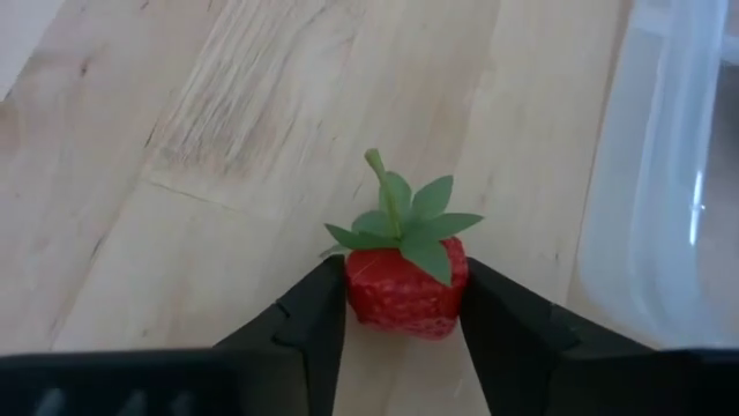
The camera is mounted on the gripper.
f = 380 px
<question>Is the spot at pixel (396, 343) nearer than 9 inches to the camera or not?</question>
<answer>yes</answer>
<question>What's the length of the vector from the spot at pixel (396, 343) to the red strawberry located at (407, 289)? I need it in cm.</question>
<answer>Straight line: 3.2 centimeters.</answer>
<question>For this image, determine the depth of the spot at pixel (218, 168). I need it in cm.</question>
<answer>11.9 centimeters from the camera.</answer>
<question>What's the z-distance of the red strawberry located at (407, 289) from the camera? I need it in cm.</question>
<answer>I'd estimate 8.9 centimeters.</answer>
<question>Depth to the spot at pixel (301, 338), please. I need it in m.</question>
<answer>Its depth is about 0.061 meters.</answer>
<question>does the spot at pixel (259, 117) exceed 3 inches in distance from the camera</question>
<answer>yes</answer>
